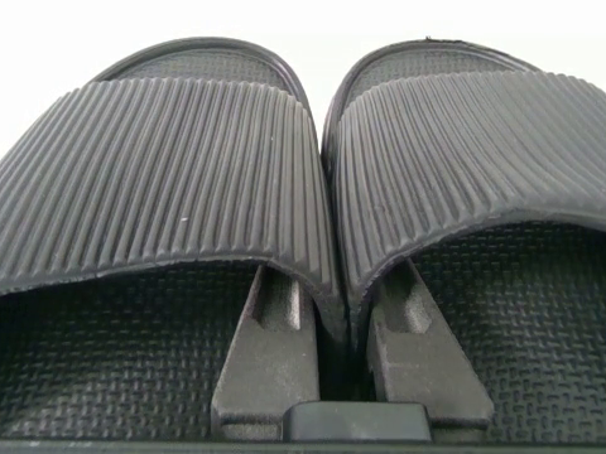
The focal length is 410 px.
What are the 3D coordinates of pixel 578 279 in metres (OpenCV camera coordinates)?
(0.068, 0.013, 0.102)

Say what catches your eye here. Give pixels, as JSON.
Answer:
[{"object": "ribbed straps", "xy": [188, 164]}]

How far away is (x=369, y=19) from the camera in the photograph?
40.0 centimetres

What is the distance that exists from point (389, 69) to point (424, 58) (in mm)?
15

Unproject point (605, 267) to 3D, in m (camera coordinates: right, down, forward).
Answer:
(0.076, 0.010, 0.103)

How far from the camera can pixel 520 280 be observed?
0.104 metres

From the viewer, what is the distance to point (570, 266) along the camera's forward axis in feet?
0.343

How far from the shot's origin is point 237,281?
0.100m

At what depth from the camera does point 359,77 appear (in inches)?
5.39

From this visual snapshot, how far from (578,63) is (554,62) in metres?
0.021

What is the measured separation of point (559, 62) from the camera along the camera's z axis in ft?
1.238

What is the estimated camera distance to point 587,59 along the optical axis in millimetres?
377

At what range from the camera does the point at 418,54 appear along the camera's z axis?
144 millimetres
